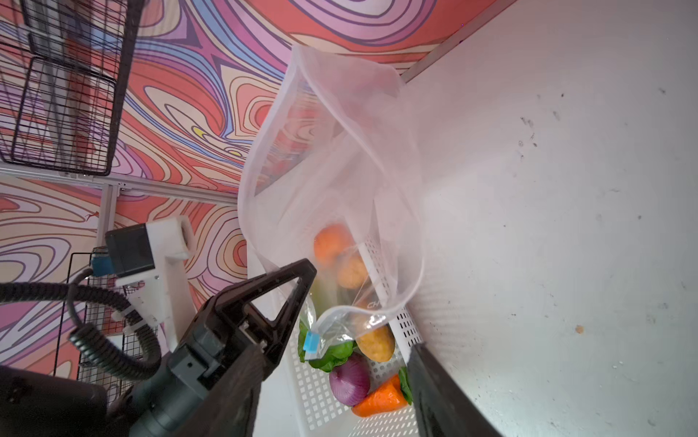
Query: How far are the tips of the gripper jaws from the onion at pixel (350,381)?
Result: That's about 35.4 cm.
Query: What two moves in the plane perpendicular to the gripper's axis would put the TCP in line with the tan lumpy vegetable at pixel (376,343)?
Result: Move 6.4 cm right and 23.0 cm down.
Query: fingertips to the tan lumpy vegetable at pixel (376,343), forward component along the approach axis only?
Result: Looks like 18.1 cm.
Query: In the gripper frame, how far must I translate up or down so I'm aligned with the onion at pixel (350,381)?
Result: You'd move 30.6 cm down.
